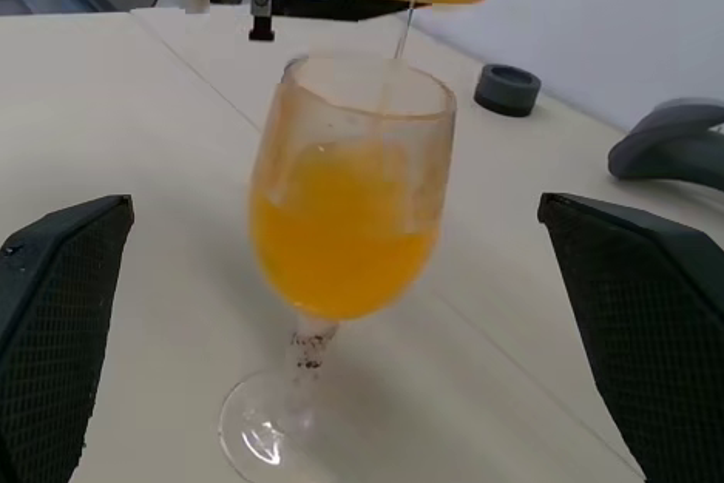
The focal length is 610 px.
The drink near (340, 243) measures 0.059 metres across.
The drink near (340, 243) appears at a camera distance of 0.198 metres.
